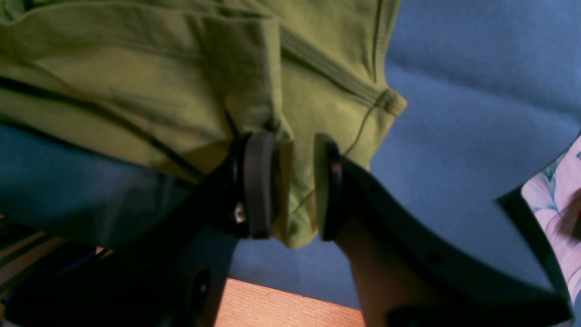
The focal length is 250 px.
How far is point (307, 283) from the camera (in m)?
0.175
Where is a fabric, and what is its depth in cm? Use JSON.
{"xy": [144, 78], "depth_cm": 12.7}
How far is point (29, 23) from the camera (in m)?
0.112
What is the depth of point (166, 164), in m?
0.139
